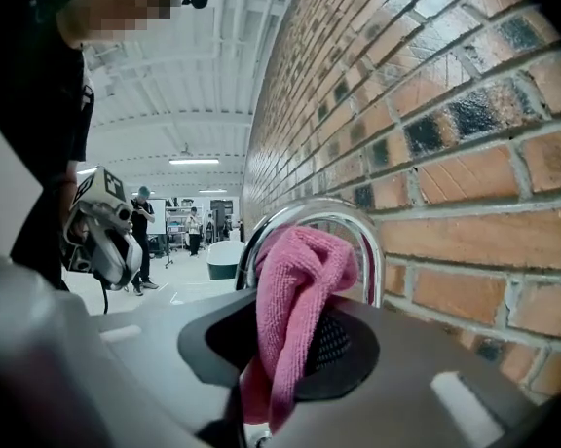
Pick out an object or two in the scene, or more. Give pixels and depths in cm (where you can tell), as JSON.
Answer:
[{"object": "cloth", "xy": [299, 281]}, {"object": "faucet arch", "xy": [363, 225], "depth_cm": 13.0}]

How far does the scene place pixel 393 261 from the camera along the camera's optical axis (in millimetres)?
177

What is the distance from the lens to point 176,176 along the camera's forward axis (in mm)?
3957

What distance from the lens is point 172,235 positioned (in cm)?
404.2

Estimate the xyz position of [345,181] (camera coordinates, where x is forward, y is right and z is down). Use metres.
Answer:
(0.269, 0.128, -0.083)

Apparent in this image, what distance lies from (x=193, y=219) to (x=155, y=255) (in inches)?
61.09

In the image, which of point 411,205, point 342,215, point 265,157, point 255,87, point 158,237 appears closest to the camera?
point 342,215

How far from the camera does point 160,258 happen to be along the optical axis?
132.29 inches

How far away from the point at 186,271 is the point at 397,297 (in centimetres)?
365.1

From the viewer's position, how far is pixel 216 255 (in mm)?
2149

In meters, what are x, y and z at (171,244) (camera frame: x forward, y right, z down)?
(4.028, -3.429, 0.689)

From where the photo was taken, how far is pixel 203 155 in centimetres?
336.1

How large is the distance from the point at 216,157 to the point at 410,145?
4.24m

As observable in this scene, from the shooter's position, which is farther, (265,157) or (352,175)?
(265,157)

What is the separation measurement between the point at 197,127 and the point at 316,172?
3088 mm

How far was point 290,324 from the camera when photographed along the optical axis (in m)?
0.07

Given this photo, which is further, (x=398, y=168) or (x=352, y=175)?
(x=352, y=175)

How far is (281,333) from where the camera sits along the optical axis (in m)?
0.07
